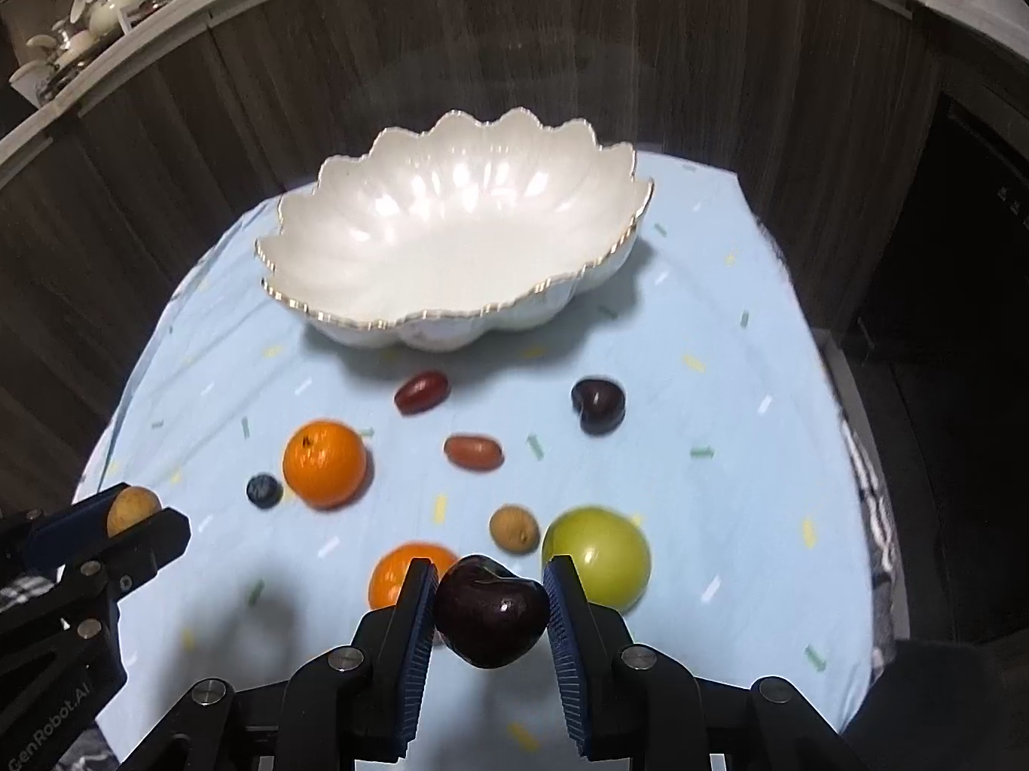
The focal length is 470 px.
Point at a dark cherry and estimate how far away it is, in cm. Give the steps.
Pixel: (489, 615)
Endpoints: (437, 590), (538, 639)
Size in the image = √((538 - 437)² + (639 - 590)²) = 112 px
True size ≈ 2.7 cm
Distance from the camera = focal length · true size / size in the image = 470 · 2.7 / 112 = 11.3 cm
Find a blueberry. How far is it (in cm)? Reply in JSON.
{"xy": [263, 489], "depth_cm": 24.9}
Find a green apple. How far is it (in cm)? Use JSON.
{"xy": [610, 550], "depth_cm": 17.4}
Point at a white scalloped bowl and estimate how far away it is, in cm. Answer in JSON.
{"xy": [455, 231], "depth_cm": 35.8}
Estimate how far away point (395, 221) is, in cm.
37.5
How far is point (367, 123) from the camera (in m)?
0.52
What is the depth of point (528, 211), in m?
0.36
